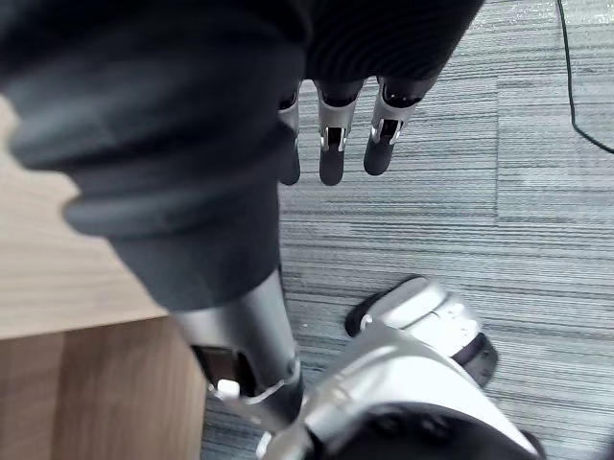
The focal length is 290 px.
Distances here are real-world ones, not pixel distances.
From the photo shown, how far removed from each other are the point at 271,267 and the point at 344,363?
0.373 ft

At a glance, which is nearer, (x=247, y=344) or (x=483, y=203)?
(x=247, y=344)

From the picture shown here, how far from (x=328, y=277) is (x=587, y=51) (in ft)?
2.281

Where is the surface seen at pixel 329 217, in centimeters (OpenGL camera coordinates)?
(7.1, 5.4, -65.4)

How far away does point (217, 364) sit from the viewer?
69 millimetres

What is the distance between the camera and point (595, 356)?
491 mm

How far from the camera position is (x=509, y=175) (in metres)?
0.568

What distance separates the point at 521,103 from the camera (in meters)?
0.582

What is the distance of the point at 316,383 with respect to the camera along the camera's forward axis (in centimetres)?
15.1

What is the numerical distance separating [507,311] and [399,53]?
614 mm

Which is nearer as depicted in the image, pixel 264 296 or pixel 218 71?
pixel 218 71

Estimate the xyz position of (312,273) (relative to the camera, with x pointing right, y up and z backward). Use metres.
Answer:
(0.032, -0.072, -0.647)

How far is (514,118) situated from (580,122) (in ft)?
0.376

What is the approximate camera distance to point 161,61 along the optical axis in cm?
4.0

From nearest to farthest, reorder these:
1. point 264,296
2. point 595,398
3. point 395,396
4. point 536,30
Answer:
point 264,296
point 395,396
point 595,398
point 536,30

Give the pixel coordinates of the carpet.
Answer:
(460, 210)

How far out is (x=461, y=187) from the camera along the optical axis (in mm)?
589

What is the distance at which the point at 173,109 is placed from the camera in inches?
1.66
